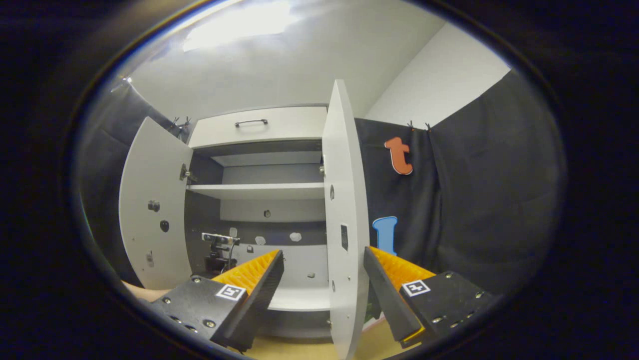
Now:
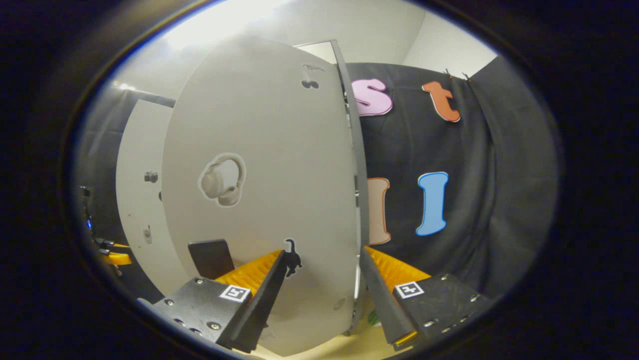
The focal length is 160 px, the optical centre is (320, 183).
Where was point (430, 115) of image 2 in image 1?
[387, 169]
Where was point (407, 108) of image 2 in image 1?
[368, 164]
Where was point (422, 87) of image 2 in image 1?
[384, 144]
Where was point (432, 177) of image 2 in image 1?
[384, 221]
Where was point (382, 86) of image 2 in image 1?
hidden
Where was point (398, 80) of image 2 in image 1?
[365, 138]
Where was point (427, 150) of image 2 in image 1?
[381, 199]
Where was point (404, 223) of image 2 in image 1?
hidden
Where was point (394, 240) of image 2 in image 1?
hidden
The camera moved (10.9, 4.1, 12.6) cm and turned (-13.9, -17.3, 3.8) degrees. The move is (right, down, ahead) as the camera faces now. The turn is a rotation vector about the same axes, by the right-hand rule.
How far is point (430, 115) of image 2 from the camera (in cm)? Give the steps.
Match in image 1: (387, 169)
Lens distortion: too large to triangulate
Estimated depth ≈ 54.4 cm
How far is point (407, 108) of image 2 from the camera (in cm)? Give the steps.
Match in image 1: (368, 164)
Lens distortion: too large to triangulate
Estimated depth ≈ 56.5 cm
